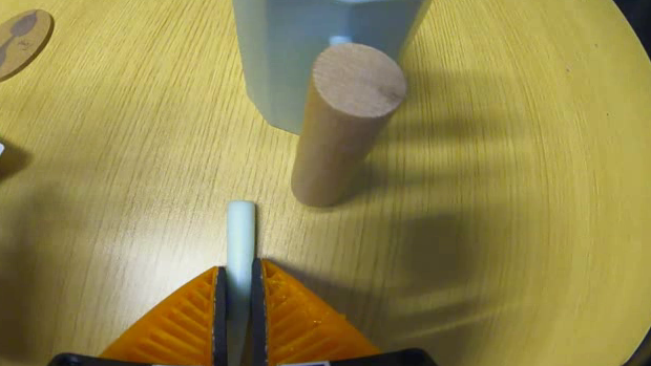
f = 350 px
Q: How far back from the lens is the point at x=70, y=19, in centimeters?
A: 17.8cm.
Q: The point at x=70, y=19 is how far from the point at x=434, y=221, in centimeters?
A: 30.5cm.
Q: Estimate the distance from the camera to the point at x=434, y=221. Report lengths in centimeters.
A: 17.2cm.
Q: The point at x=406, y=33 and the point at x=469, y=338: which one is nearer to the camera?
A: The point at x=406, y=33.
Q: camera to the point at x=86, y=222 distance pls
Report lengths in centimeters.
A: 14.6cm.
